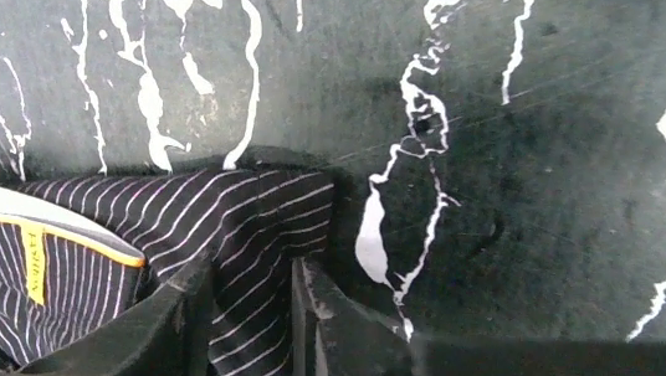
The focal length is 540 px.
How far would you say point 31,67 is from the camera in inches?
6.60

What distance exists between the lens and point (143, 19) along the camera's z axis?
5.60 inches

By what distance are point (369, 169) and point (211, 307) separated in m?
0.056

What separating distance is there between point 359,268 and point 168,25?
0.270ft

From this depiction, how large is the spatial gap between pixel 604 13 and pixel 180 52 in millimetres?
98

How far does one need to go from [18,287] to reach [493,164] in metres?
0.175

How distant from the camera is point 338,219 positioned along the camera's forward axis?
0.142 m

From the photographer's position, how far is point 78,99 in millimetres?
164

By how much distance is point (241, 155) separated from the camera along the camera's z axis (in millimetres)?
147

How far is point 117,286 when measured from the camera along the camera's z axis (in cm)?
16.2

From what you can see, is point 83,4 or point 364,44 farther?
point 83,4

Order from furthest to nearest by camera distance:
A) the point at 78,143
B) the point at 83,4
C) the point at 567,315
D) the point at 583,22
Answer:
the point at 78,143 → the point at 83,4 → the point at 567,315 → the point at 583,22

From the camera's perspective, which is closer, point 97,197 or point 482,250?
point 482,250

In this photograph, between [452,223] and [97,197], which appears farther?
[97,197]

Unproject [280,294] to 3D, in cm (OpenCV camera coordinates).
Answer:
(-1.5, 3.0, 14.9)

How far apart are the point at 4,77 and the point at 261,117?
4.03 inches

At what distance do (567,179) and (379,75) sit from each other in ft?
0.147

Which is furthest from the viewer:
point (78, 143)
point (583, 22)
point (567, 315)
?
point (78, 143)

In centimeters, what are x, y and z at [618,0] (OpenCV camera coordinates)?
(5.0, -3.3, 10.1)

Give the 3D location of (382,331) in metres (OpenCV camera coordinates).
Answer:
(0.008, 0.024, 0.092)

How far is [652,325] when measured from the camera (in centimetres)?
12.1

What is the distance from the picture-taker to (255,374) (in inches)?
5.95

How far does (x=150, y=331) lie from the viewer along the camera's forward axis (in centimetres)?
8.7
